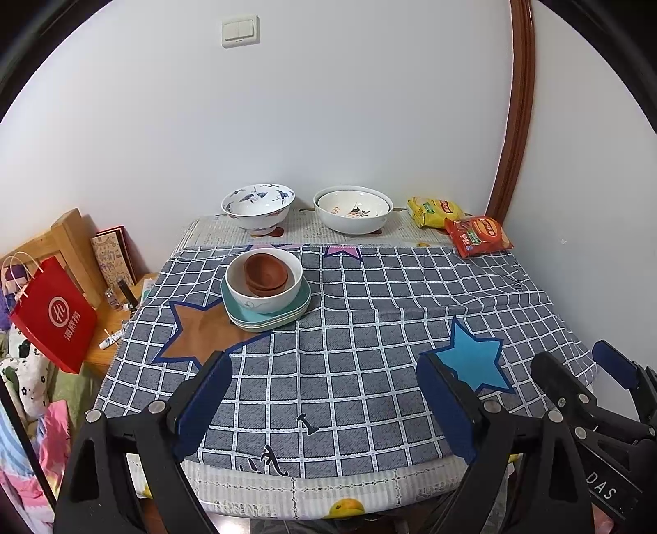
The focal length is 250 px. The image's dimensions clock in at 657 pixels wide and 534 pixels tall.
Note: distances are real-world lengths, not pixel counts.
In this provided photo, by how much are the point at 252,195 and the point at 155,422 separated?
2.152 ft

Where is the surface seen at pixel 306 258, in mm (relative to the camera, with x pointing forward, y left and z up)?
(513, 36, 55)

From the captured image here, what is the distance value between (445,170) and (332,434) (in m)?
0.751

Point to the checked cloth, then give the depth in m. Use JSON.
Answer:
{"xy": [370, 329], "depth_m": 0.392}

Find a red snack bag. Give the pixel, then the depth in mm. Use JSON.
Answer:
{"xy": [478, 236], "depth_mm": 532}

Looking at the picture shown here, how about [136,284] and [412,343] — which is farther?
[136,284]

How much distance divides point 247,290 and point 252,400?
0.554 ft

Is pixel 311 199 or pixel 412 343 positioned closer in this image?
pixel 412 343

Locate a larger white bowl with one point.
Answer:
(353,214)

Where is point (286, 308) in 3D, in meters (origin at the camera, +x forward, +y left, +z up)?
(0.393, 0.060, -0.036)

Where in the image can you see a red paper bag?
(53, 316)

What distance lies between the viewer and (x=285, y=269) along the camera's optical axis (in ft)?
1.368

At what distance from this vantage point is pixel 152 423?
0.060 meters

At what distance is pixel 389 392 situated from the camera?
31.7 cm

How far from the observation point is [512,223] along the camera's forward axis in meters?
0.669

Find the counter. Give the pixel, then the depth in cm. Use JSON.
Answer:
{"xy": [370, 485], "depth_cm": 22.8}

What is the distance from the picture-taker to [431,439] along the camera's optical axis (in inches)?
10.39

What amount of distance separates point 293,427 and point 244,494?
113 millimetres

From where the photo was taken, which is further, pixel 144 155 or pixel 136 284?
pixel 136 284

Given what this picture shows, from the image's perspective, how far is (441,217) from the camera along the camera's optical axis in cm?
61.2

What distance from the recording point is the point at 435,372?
9.6 centimetres

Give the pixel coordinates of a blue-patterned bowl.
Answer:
(259, 208)

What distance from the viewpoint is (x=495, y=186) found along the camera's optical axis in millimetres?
679
